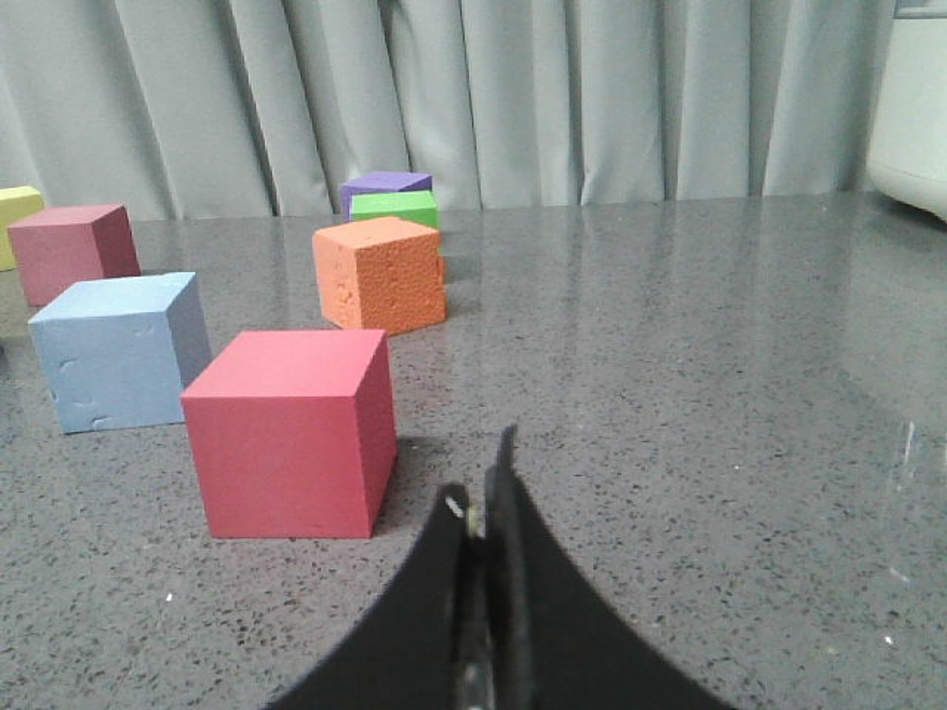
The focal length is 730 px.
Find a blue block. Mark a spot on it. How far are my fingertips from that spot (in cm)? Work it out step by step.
Where the fingertips would meet: at (487, 537), depth ~ 11.7 cm
Blue block: at (122, 348), depth ~ 34.7 cm
Forward = object depth - fingertip depth = 34.7 - 11.7 = 23.0 cm
Right of the fingertips ~ -16.7 cm
Down from the fingertips ~ -2.7 cm
Total distance = sqrt(forward**2 + right**2 + down**2) = sqrt(23.0**2 + (-16.7)**2 + (-2.7)**2) = 28.6 cm
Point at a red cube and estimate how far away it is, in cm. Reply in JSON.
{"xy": [292, 431], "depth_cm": 25.4}
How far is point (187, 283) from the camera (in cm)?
38.2
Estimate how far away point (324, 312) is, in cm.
48.8
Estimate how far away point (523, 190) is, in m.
0.774
